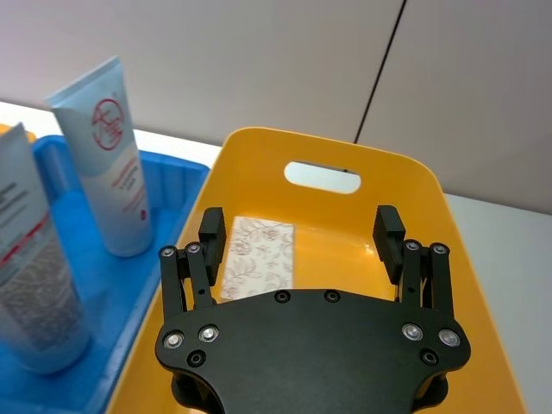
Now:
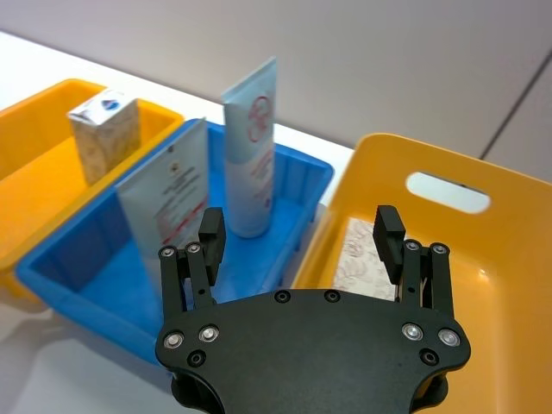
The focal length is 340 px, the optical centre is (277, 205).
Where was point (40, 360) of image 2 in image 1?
out of view
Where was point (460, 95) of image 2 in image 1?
[321, 86]
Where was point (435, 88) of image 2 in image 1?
[298, 81]
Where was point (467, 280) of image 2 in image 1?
[354, 258]
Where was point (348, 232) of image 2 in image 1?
[233, 231]
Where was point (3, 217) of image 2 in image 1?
out of view
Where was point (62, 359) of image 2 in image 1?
out of view
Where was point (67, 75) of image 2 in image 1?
out of view
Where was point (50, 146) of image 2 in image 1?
out of view
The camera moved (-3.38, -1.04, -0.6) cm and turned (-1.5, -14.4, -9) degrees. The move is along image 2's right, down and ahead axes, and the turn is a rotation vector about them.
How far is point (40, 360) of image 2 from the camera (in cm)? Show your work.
In image 1: out of view, so can't triangulate
Depth ≈ 26.2 cm
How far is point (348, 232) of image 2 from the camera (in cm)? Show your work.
In image 1: (233, 231)
Lens distortion: small
With the camera's turn undone = (233, 231) rotated by (1.5, 14.4, 9) degrees = (316, 222)
Shift in x = 316 - 348 = -32 px
Pixels from centre = 316 - 277 = 39 px
Depth = (focal length × move right - pixels from centre × move ahead) / shift = (340 × (-3.38) - 39 × (-0.6)) / (-32) = (-1149.2 - (-23.4)) / (-32) = -1125.8 / (-32) = 35.2 cm
